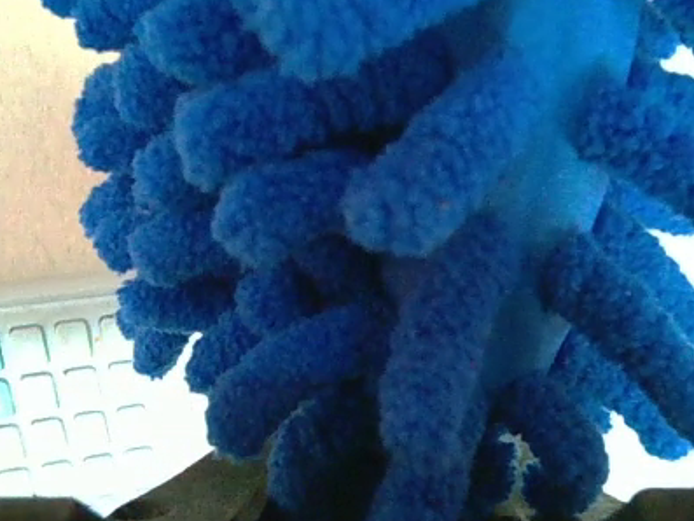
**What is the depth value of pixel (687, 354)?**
From the lens, pixel (687, 354) is about 7.1 centimeters away.

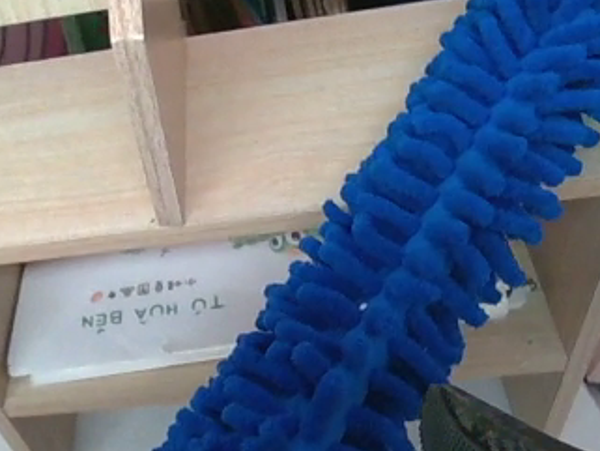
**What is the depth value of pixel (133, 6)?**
From the lens, pixel (133, 6) is about 25.2 centimeters away.

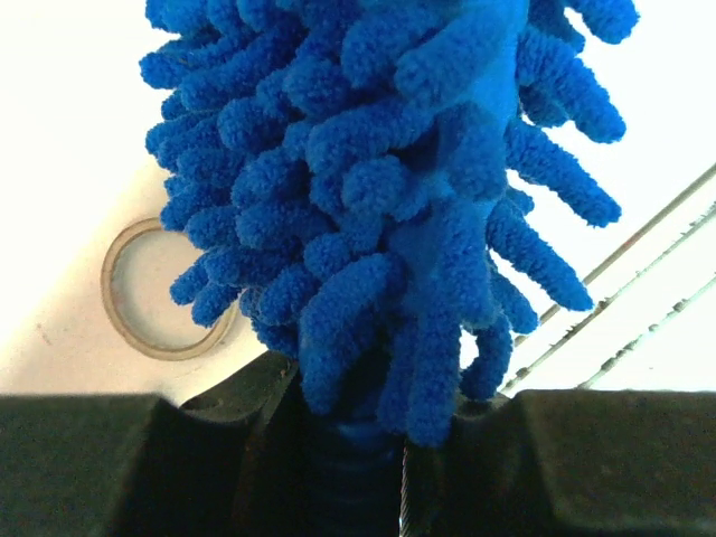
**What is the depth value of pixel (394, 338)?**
From the lens, pixel (394, 338) is about 7.9 centimeters away.

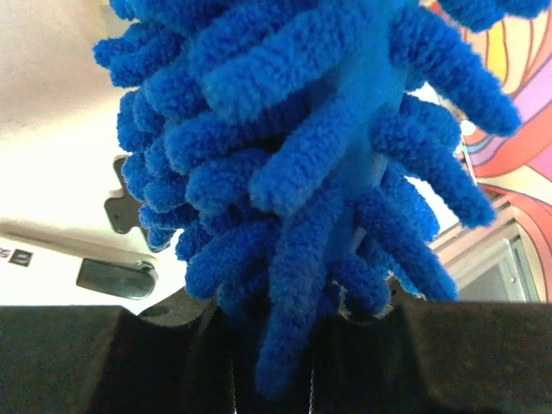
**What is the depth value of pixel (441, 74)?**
From the lens, pixel (441, 74) is about 6.4 centimeters away.

